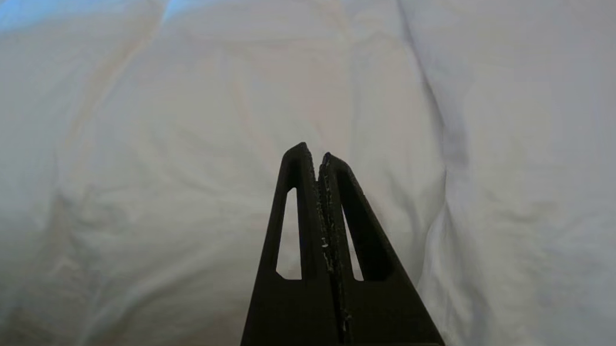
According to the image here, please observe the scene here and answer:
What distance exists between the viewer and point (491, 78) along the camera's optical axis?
41.8cm

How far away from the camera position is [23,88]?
47.4 cm

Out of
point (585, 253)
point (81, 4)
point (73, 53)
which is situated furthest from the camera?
point (81, 4)

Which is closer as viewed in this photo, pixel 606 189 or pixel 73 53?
pixel 606 189

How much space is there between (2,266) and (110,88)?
24.0 centimetres

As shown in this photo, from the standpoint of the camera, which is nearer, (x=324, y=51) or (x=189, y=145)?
(x=189, y=145)

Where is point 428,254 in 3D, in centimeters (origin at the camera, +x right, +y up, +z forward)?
(11.3, -7.7, 36.0)

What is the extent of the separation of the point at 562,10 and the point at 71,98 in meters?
0.641

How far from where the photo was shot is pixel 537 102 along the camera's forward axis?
1.285 ft

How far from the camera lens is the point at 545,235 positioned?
346 mm

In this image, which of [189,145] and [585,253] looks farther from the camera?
[189,145]

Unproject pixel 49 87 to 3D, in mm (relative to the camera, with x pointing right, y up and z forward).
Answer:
(-336, 111, 474)

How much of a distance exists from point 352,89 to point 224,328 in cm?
31.6

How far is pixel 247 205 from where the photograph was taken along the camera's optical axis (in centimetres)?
38.7

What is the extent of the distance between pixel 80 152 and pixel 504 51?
1.636 ft

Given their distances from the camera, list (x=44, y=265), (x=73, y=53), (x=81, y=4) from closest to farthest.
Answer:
(x=44, y=265), (x=73, y=53), (x=81, y=4)

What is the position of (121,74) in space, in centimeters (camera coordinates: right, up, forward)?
(-25.0, 13.2, 49.6)

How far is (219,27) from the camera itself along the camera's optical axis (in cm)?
59.0

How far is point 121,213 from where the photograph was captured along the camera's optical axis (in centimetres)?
38.9

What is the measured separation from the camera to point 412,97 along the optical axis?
450 millimetres

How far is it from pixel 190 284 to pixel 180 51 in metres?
0.329

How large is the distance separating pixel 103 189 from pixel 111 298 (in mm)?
124

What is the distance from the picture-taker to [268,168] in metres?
0.401
